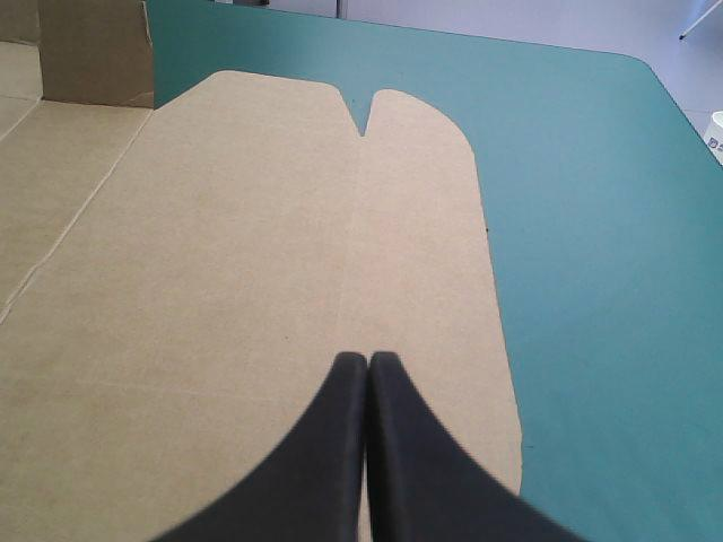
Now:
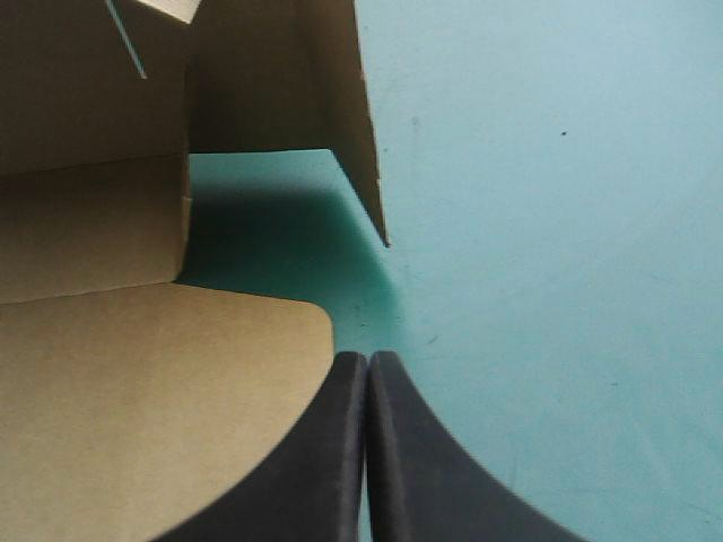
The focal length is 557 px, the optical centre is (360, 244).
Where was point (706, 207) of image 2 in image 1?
[617, 306]
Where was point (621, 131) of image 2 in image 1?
[553, 231]
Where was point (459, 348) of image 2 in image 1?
hidden
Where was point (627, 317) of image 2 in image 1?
[542, 385]
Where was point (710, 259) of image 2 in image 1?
[616, 348]
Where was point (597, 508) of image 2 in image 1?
out of view
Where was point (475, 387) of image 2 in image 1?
hidden
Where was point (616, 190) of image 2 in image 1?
[544, 277]
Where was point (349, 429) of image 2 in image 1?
on the gripper
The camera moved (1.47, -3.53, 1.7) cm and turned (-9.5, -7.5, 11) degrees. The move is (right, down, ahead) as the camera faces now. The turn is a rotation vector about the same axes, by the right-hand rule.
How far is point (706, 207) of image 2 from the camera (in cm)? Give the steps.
Same point in image 1: (617, 306)
Lens distortion: small
Corrected for the turn = (617, 306) rotated by (9.5, 7.5, -11) degrees = (711, 154)
Shift in y = 154 − 207 = -53 px
Pixels from centre = 154 − 244 = -90 px
Depth = (focal length × move down − pixels from centre × move ahead) / shift = (557 × (-3.53) − (-90) × 1.7) / (-53) = (-1966.21 − (-153)) / (-53) = -1813.21 / (-53) = 34.2 cm
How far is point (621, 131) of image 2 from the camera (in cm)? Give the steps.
Same point in image 1: (553, 231)
Lens distortion: small
Corrected for the turn = (553, 231) rotated by (9.5, 7.5, -11) degrees = (629, 87)
Shift in y = 87 − 131 = -44 px
Pixels from centre = 87 − 244 = -157 px
Depth = (focal length × move down − pixels from centre × move ahead) / shift = (557 × (-3.53) − (-157) × 1.7) / (-44) = (-1966.21 − (-266.9)) / (-44) = -1699.31 / (-44) = 38.6 cm
